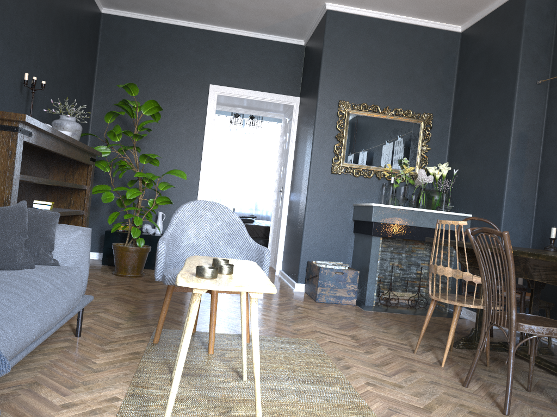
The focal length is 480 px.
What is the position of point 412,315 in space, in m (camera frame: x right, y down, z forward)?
(1.20, 0.89, 4.31)

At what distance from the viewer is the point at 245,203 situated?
418 inches

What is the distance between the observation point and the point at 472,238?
2406 millimetres

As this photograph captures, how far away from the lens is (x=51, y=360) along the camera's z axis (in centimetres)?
219

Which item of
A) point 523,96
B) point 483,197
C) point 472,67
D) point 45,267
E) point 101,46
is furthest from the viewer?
point 101,46

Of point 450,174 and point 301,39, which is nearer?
point 450,174

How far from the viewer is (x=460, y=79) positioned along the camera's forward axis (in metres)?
5.14

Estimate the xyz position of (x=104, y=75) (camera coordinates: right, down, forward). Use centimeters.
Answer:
(-209, -170, 579)

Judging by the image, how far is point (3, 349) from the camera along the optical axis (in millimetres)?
1385

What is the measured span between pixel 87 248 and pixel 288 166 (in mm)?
3830

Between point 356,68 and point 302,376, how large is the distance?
365 cm

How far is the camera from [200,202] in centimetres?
293

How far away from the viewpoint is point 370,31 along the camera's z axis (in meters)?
5.08

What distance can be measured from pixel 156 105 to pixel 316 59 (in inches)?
71.9

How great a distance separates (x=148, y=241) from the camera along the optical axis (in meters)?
5.39

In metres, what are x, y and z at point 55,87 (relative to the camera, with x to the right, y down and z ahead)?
(-2.06, -1.19, 4.46)

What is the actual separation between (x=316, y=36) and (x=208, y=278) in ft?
14.9

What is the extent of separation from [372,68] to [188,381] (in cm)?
401

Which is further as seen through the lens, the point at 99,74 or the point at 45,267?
the point at 99,74

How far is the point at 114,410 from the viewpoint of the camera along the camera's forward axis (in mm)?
1754

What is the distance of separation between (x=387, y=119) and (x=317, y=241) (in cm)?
150

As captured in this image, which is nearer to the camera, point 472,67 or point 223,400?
point 223,400

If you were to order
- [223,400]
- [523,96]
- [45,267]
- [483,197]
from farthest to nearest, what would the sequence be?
[483,197] > [523,96] > [45,267] > [223,400]
